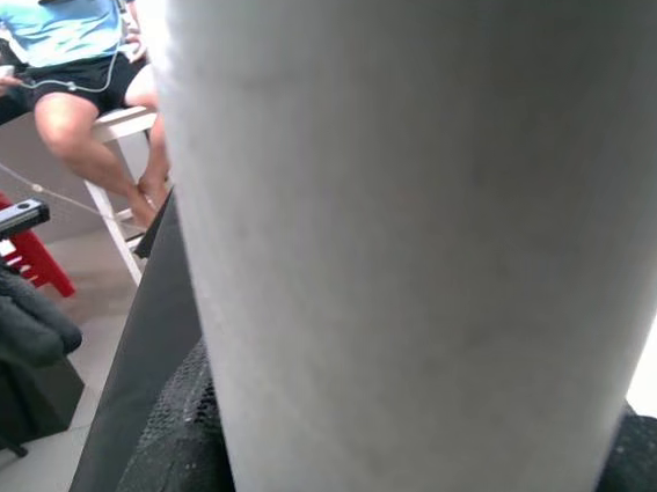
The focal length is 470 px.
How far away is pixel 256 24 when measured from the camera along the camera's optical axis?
0.137ft

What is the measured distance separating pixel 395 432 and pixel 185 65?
4.6cm

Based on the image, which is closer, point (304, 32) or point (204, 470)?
point (304, 32)

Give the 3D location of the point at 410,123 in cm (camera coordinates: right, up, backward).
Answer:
(0.7, 1.1, -4.1)

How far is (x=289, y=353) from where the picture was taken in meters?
0.055

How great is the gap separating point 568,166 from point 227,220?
34mm

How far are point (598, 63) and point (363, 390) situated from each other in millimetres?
39

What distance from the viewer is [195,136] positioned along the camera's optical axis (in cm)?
5.0

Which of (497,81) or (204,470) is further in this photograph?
(204,470)

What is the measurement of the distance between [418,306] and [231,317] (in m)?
0.023

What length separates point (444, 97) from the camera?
41 mm

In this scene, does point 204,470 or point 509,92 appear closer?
point 509,92

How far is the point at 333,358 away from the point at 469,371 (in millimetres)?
15

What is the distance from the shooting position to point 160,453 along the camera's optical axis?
6.1cm

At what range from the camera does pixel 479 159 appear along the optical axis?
0.139 feet

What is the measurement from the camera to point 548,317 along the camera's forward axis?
0.050 m

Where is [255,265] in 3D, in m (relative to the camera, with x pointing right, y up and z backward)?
(-0.008, -0.002, -0.052)

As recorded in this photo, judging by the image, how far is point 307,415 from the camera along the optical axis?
0.190 ft

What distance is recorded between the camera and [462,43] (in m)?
0.039

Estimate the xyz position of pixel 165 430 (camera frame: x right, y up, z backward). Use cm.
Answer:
(-2.2, -2.4, -6.4)

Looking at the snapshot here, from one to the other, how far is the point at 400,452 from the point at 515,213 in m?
0.032
